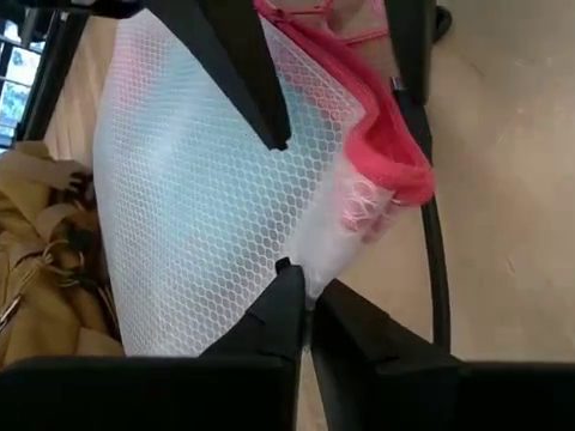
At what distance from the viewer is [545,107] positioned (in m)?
0.124

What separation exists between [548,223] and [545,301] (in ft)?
0.076

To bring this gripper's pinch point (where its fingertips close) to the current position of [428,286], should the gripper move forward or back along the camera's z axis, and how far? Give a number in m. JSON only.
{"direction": "forward", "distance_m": 0.033}

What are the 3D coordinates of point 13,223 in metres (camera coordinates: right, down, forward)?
(-0.247, 0.007, 0.335)

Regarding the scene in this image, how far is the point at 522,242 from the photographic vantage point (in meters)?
0.123

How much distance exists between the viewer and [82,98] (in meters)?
0.465

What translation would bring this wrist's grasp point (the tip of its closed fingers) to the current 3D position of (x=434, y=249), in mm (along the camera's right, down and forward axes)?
(47, -8, 29)

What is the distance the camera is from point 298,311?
0.076 m

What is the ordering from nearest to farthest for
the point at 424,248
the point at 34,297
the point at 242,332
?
the point at 242,332
the point at 424,248
the point at 34,297

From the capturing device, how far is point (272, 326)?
0.068 metres

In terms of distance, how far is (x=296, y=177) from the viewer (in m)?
0.153

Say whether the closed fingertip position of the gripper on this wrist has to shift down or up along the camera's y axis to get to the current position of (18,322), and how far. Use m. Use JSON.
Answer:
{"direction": "down", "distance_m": 0.050}

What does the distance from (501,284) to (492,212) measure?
23mm

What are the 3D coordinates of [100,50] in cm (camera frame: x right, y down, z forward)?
(-21.6, -18.9, 43.4)

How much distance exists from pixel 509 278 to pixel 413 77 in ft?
0.228

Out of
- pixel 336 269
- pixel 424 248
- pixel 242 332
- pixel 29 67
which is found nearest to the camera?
pixel 242 332

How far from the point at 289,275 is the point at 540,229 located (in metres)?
0.081

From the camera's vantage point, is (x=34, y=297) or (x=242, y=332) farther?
(x=34, y=297)

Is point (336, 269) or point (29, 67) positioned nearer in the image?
point (336, 269)

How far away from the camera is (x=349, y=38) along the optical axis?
18.2 centimetres

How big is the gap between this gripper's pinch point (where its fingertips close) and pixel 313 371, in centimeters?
8.4

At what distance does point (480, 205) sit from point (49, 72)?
0.604m

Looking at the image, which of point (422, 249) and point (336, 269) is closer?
point (336, 269)

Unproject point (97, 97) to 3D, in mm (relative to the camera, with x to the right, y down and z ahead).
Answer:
(-211, -131, 420)

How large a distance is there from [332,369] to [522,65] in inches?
4.60

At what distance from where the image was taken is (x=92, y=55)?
0.452 m

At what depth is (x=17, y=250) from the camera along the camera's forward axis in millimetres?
304
